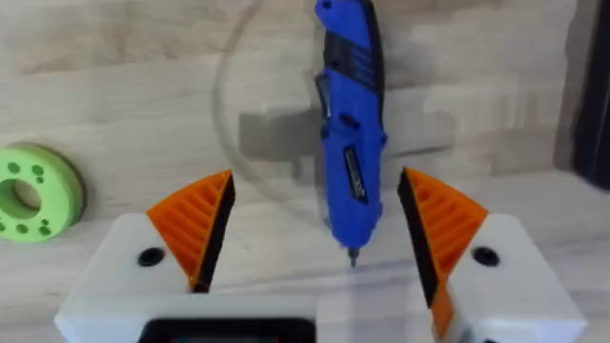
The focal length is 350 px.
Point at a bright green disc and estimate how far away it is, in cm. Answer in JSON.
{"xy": [32, 166], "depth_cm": 29.1}
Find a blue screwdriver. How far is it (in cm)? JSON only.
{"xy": [350, 82], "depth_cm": 26.4}
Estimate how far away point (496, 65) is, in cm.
30.0
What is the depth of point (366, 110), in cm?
27.0
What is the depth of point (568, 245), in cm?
35.8
